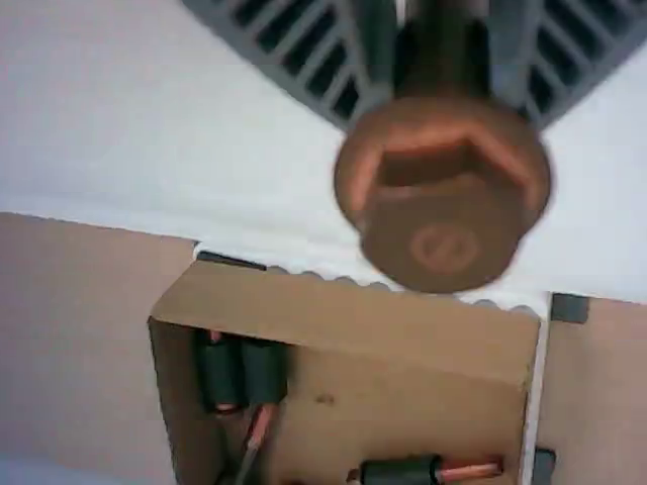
1. Please tell me the depth of the spot at column 574, row 427 as seen from the camera.
0.377 m
2. what's the real distance the spot at column 70, row 232 to the spot at column 574, row 427
0.437 m
3. distance from camera to the spot at column 70, row 232?
0.360 m
4. How much distance lies between the spot at column 70, row 231 and the spot at column 165, row 257, point to point?
0.080 m
5. So how far away from us is the spot at column 70, row 231 in this picture?
0.360 m
6. For this image, determine the depth of the spot at column 564, row 469.
0.383 m
7. How far away does the spot at column 165, row 257 sit from the point where this was shot?
0.353 m
